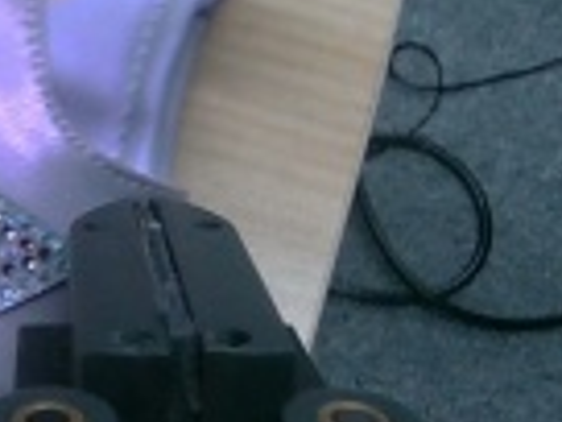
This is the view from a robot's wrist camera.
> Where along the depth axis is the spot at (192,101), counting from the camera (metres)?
0.170 metres.
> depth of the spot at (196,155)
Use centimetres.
16.5 centimetres.
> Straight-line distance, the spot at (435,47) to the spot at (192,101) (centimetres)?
84.2 centimetres.
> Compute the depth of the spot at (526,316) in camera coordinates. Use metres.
0.868 metres.
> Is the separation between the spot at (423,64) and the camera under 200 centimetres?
Yes.
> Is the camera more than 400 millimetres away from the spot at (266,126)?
No.
